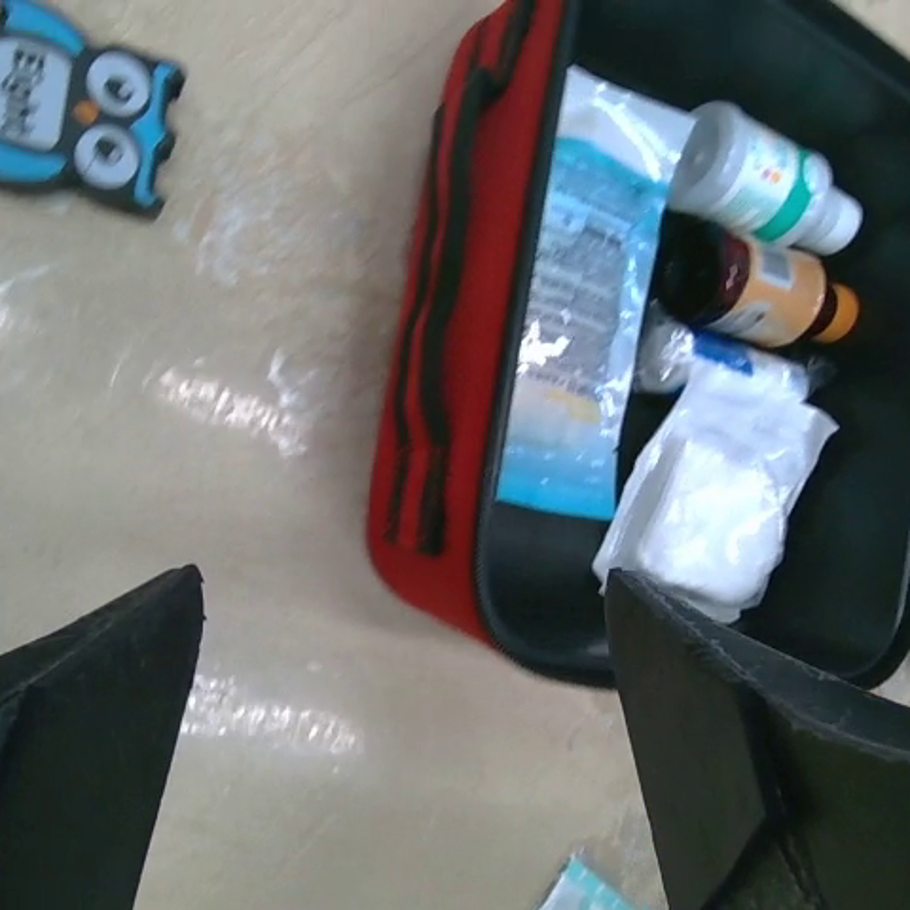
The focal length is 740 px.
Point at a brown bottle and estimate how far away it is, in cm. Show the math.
Pixel: (723, 283)
Edge pixels: (742, 337), (770, 247)
Apparent size = sqrt((770 - 742)^2 + (337 - 247)^2) = 94 px
Actual size: about 3.9 cm
Distance = focal length * actual size / apparent size = 740 * 3.9 / 94 = 30.7 cm
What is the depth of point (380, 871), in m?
0.298
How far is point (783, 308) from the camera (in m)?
0.321
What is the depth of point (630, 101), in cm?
30.4
